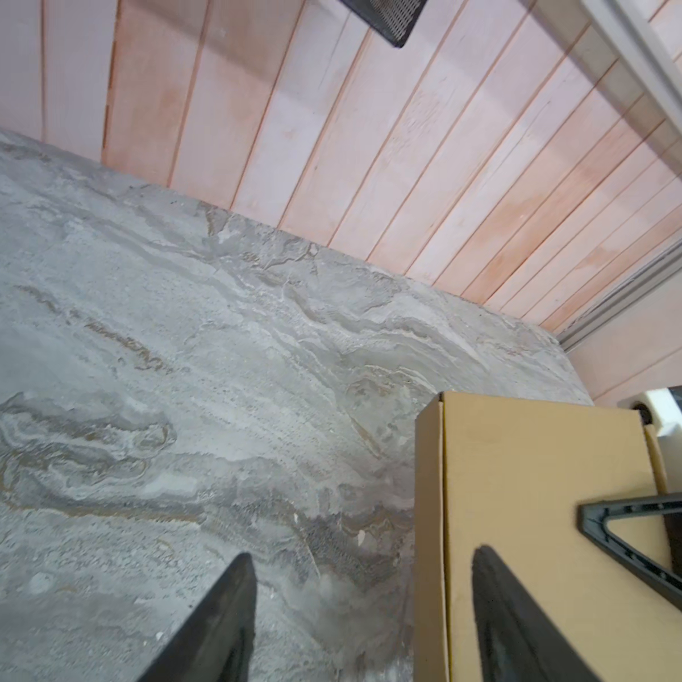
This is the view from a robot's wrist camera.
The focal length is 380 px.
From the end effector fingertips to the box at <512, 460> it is 16.4cm.
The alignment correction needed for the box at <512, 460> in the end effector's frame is 9.0cm right and 7.3cm down.
